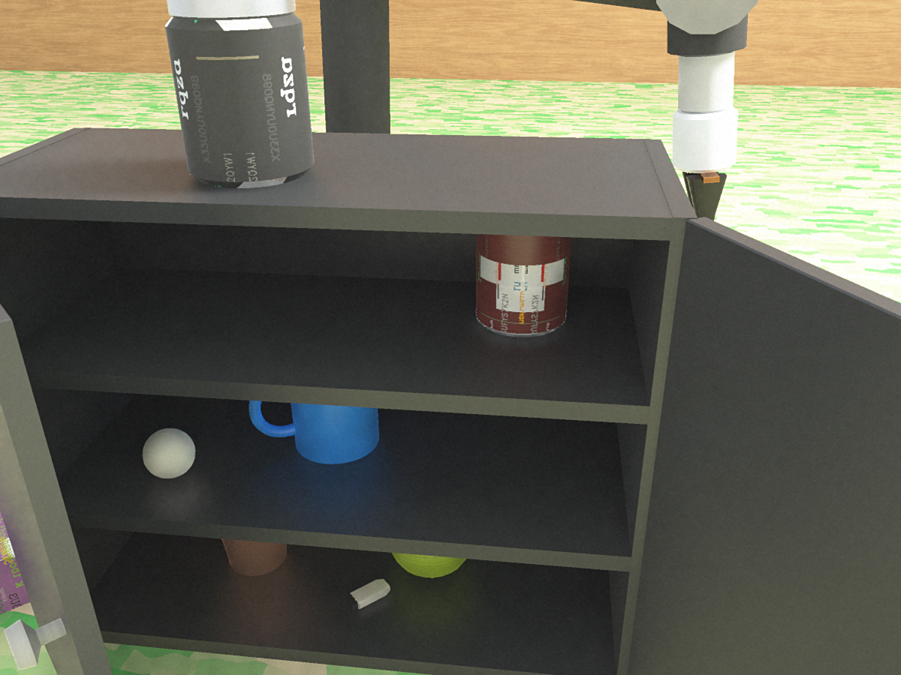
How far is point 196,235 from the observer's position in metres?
0.747

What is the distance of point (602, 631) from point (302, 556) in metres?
0.296

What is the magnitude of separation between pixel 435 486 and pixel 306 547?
0.660ft

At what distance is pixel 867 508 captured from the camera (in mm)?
393

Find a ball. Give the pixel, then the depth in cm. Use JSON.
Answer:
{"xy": [168, 453], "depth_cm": 66.7}

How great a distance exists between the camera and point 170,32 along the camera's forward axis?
0.509 metres

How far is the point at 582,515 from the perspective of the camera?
64.3cm

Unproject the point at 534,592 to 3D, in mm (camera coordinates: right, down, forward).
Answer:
(78, 238, 748)

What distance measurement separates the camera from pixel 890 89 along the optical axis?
3111 mm

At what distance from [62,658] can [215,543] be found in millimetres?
251

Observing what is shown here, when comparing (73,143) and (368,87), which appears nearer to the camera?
(73,143)

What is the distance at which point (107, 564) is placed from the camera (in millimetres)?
780

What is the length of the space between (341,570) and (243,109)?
45.6 centimetres

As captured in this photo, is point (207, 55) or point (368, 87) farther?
point (368, 87)

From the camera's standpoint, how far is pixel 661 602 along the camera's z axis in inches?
23.00

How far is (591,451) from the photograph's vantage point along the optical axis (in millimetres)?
722

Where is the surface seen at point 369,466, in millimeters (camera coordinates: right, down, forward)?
(-71, 113, 704)
